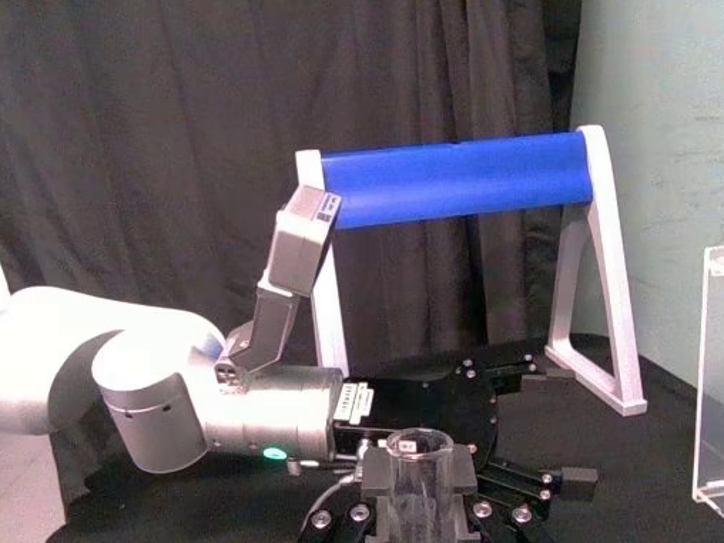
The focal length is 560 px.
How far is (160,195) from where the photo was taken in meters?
1.217

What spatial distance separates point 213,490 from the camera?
0.490m

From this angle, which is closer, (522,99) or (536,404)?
(536,404)

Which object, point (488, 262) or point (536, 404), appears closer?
point (536, 404)

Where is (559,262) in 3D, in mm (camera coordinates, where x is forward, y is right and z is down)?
(624, 223, -10)

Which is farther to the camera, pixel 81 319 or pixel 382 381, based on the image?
pixel 81 319

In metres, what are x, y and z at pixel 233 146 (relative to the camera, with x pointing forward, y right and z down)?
(1.176, -0.267, -0.261)

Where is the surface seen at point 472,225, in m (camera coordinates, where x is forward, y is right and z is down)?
(0.992, 0.197, -0.081)

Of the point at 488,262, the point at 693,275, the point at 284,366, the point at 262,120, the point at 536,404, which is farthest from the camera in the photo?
the point at 262,120

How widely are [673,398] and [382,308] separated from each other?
628 millimetres

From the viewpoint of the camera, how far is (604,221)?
20.86 inches

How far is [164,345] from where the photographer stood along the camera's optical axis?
0.353 m

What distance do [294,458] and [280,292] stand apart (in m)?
0.122

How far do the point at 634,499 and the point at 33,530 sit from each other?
182.1 centimetres

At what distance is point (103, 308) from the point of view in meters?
0.407

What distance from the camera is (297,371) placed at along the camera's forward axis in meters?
0.352

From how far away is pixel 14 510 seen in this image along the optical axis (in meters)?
1.788

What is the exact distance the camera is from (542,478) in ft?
0.954

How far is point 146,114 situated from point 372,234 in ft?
1.793

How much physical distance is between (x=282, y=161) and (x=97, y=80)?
1.403ft

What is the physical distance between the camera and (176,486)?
501 millimetres

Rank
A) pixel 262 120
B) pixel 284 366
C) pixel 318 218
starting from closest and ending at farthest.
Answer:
pixel 318 218 < pixel 284 366 < pixel 262 120

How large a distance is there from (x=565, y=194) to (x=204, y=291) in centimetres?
90.2
